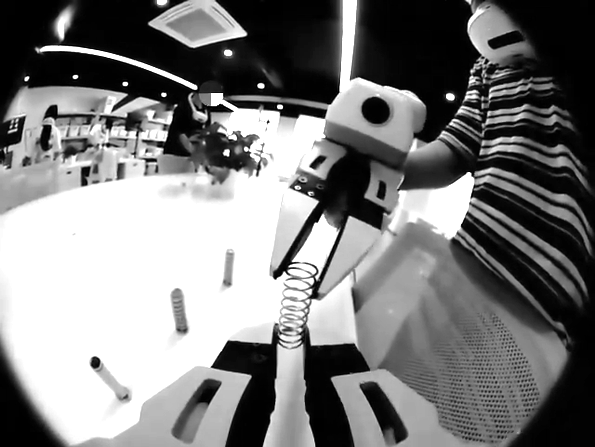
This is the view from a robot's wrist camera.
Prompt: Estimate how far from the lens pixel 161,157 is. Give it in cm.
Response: 110 cm

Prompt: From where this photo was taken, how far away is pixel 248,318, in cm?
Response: 23 cm

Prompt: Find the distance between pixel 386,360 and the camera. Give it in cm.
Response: 19 cm

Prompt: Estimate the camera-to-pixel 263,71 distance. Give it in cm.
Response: 297 cm

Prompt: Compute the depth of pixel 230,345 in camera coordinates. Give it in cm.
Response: 7 cm

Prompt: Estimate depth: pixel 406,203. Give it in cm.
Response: 412 cm

